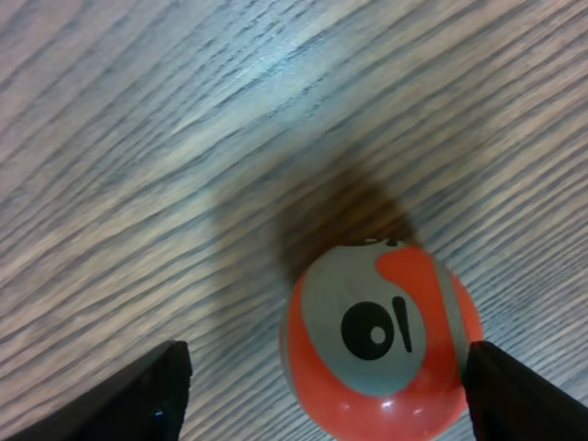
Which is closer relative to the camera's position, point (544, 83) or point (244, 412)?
point (544, 83)

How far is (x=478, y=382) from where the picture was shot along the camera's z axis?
0.276ft

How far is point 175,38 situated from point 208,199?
0.054 m

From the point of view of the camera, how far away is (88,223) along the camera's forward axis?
14.8 centimetres

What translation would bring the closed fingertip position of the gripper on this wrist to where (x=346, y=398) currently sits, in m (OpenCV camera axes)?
(0.006, 0.009, 0.001)

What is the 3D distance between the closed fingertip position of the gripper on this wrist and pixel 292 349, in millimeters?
13

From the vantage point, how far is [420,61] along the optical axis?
12.8cm

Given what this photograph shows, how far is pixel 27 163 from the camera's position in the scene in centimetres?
14.4

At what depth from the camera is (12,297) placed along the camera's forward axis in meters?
0.156

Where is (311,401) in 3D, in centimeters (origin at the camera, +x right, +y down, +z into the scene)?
(0.5, 4.6, 10.2)

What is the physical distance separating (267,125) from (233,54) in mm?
25

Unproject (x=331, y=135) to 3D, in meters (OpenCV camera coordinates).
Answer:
(0.013, -0.029, 0.135)

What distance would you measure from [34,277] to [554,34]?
0.660 ft

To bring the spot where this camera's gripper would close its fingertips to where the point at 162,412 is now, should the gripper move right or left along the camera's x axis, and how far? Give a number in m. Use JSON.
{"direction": "left", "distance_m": 0.034}

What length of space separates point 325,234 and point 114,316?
0.282 feet

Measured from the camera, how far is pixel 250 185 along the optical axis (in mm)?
141

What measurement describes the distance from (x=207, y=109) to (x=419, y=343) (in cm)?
9.9

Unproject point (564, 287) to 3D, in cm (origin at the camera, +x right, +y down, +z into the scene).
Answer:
(10.1, 2.5, 14.1)

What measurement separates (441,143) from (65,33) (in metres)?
0.130

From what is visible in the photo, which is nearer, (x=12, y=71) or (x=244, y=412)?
(x=12, y=71)

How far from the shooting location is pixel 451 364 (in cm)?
9.3

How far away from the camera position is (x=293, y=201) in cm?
14.1

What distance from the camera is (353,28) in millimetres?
127

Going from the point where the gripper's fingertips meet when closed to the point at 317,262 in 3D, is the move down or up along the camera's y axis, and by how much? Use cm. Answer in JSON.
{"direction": "up", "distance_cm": 2.2}
